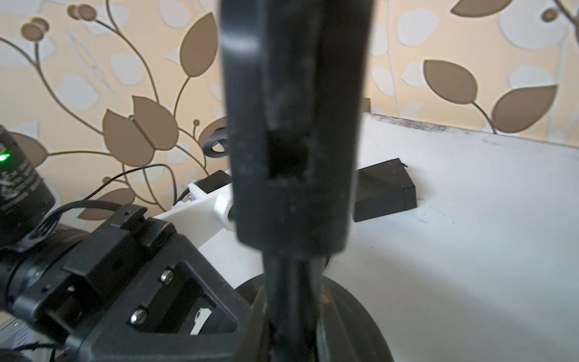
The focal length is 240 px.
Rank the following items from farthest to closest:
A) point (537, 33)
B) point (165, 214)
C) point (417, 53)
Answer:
point (417, 53) → point (537, 33) → point (165, 214)

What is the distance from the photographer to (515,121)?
0.413m

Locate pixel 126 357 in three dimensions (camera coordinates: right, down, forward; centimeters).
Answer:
(-7.8, 7.8, 11.9)

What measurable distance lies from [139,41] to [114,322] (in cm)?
56.1

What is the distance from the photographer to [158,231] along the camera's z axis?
0.160 meters

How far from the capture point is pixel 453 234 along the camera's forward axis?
336 mm

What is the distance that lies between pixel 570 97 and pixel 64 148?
0.890 metres

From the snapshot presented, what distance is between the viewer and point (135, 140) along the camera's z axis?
21.93 inches

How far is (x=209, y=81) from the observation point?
610 mm

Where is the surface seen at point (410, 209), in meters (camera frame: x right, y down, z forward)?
(0.190, 0.040, 0.384)

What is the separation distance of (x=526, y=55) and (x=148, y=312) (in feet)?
1.785

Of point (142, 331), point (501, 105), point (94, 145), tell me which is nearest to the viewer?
point (142, 331)

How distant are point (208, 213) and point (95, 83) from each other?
47.5 cm

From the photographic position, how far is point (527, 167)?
0.366m

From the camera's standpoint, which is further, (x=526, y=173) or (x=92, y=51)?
(x=92, y=51)

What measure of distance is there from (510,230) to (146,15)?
0.730 metres

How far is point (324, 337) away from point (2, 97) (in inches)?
25.62

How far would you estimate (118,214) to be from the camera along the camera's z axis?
15.5 centimetres

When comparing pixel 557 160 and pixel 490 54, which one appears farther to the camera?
pixel 490 54

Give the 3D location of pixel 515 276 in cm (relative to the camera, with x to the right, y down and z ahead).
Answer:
(25.5, 10.0, 28.0)

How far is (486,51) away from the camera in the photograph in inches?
15.11

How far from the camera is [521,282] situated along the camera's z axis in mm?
275

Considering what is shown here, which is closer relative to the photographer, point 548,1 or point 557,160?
point 548,1
